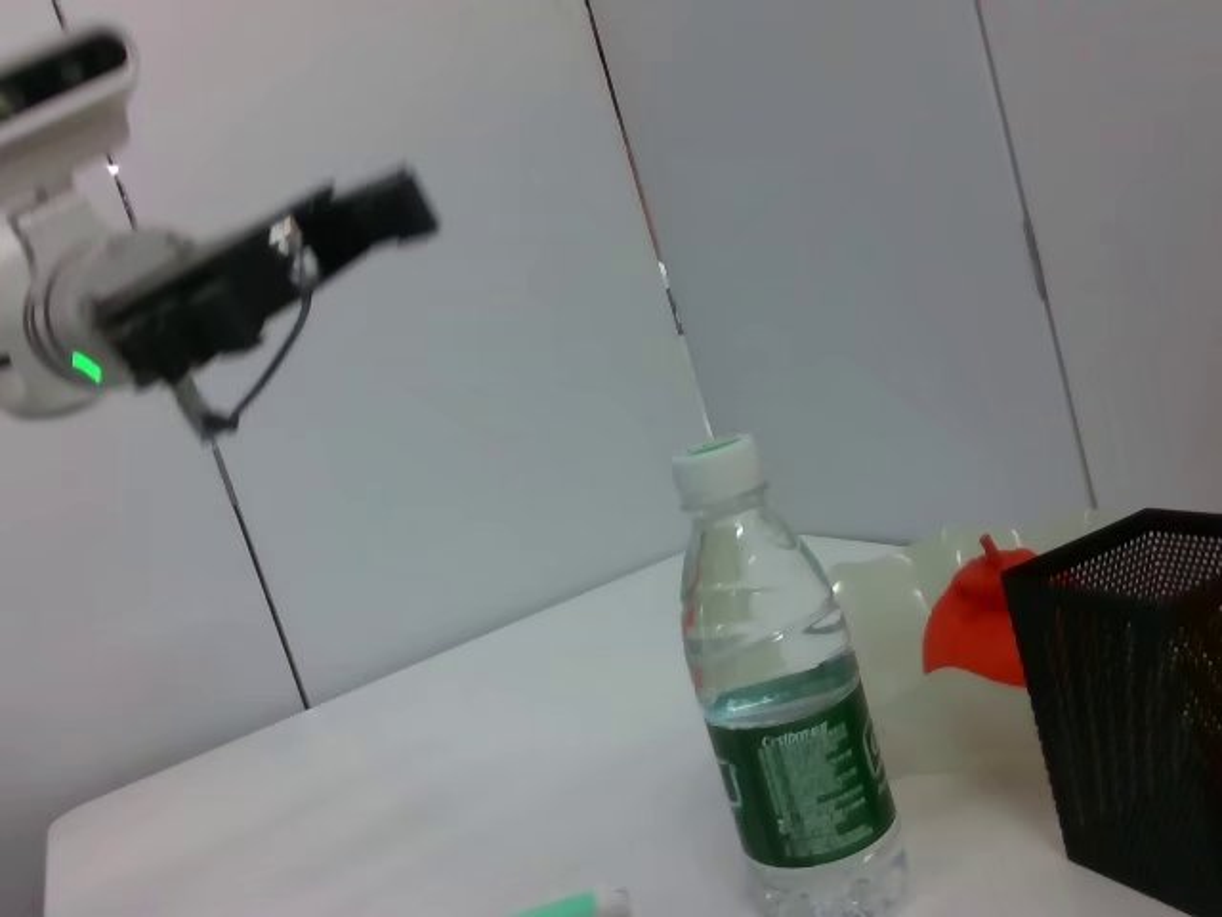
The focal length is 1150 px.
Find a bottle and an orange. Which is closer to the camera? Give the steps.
Bottle: at (783, 728), depth ≈ 40.4 cm
Orange: at (970, 614), depth ≈ 53.1 cm
Depths: 40.4 < 53.1
Closer to the camera: bottle
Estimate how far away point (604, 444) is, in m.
1.00
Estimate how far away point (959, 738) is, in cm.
51.4
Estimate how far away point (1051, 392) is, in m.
0.69
